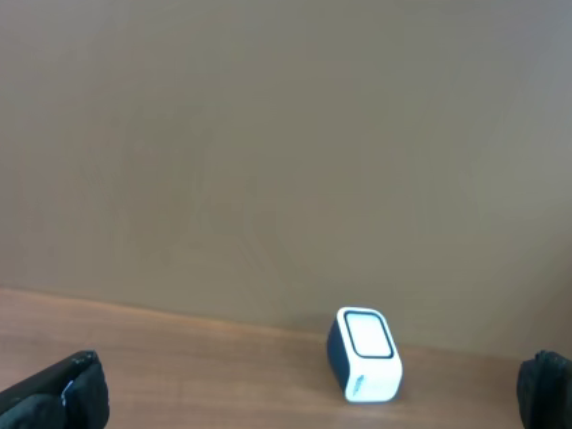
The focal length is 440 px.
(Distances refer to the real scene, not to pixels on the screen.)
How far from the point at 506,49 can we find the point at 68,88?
0.571 meters

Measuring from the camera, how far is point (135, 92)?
22.18 inches

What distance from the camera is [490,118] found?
2.045 feet

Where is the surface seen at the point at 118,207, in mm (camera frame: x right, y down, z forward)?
(-230, -9, 625)

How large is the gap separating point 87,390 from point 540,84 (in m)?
0.695

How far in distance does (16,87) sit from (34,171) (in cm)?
10.6

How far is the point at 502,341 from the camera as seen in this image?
82.1 cm

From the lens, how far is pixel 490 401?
0.696 m

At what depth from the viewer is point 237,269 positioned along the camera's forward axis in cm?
68.6

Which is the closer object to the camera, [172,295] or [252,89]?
[252,89]

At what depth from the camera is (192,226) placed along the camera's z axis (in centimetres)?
64.9

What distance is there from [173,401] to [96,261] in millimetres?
237

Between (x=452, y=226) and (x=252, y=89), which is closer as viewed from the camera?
(x=252, y=89)

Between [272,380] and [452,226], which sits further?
[452,226]

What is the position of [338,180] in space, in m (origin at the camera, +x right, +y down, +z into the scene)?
(0.078, -0.050, 0.643)

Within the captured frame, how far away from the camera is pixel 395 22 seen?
55.0 cm

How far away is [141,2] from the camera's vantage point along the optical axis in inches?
20.44

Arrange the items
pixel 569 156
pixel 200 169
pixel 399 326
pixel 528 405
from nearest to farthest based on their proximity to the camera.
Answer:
pixel 528 405, pixel 200 169, pixel 569 156, pixel 399 326

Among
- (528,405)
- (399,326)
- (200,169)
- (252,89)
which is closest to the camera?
(528,405)

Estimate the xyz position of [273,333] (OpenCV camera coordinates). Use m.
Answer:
(-0.019, 0.193, 0.715)

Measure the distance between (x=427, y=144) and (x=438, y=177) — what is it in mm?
60

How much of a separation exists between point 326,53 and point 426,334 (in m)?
0.527

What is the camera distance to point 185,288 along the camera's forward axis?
69.0cm
